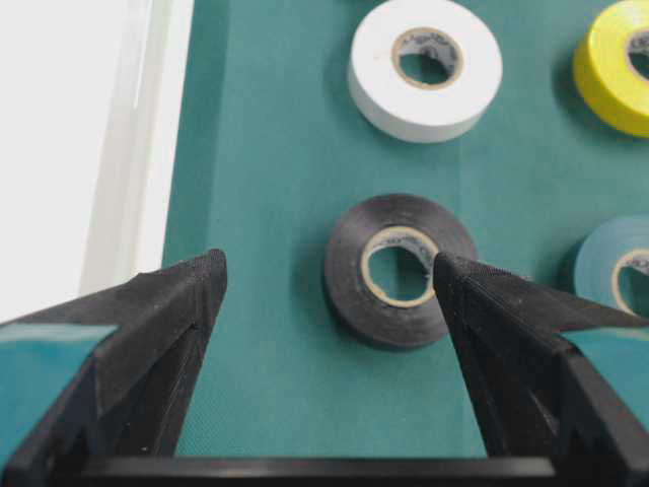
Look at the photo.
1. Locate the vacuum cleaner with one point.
I don't see the vacuum cleaner anywhere in the frame.
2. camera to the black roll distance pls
That's 0.273 m.
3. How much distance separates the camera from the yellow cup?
No yellow cup in view, so I can't say.
